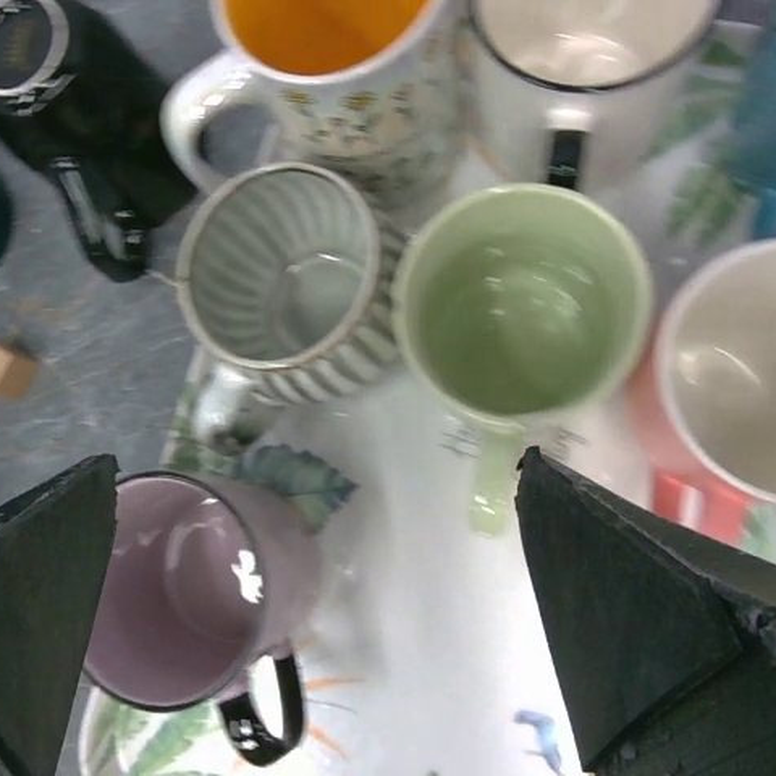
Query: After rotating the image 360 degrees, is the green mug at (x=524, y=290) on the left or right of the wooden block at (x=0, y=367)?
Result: Right
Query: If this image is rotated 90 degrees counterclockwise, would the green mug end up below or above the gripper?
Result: Above
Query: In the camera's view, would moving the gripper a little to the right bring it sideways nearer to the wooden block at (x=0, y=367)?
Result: No
